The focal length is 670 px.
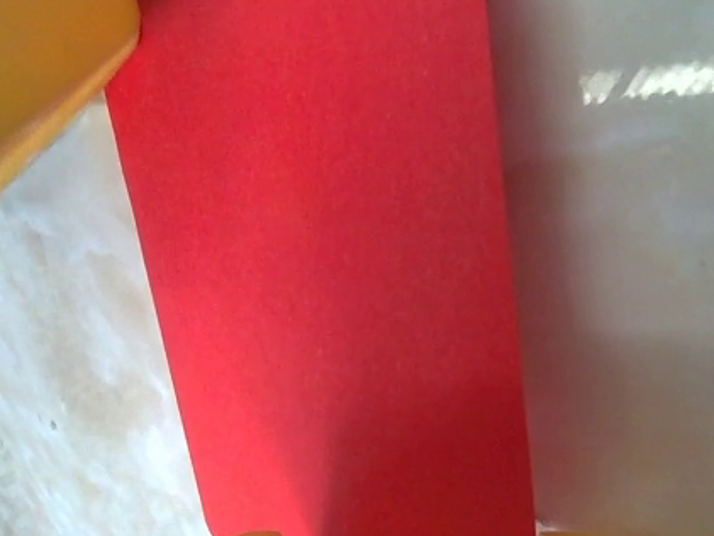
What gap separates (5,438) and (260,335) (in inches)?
8.14

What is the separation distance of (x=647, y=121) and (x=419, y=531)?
0.206ft

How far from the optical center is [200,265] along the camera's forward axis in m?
0.11

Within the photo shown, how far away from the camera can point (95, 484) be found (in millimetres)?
214

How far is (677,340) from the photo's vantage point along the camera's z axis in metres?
0.07

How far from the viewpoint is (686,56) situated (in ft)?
0.21

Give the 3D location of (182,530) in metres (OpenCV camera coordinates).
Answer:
(-0.047, 0.071, 0.180)

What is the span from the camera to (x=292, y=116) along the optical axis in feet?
0.30

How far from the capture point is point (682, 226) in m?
0.07

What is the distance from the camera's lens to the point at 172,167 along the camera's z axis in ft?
0.37

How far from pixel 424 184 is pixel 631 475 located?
0.150ft

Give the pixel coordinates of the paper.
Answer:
[323, 234]

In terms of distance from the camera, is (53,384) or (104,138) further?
(53,384)

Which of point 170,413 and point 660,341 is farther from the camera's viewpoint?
point 170,413

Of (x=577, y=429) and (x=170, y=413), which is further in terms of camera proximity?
(x=170, y=413)

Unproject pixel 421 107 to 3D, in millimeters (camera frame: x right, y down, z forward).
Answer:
(8, -19, 81)

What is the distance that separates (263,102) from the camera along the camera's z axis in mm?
95
